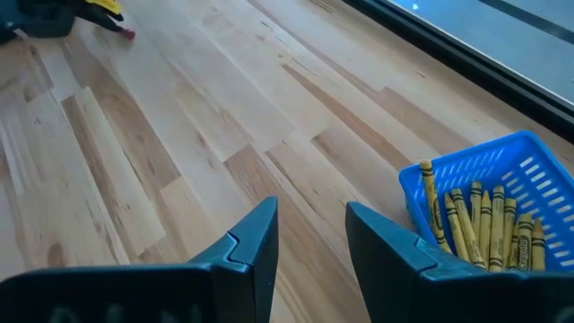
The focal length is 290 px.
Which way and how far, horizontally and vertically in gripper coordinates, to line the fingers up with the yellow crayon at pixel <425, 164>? 91 millimetres right, 25 millimetres down
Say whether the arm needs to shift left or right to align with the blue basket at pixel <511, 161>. right
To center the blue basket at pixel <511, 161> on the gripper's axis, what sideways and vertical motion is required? 175 millimetres right, 31 millimetres down
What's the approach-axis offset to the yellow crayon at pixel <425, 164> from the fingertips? 112 millimetres
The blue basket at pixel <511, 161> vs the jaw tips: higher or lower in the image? higher
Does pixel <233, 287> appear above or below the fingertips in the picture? below
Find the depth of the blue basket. 245 millimetres
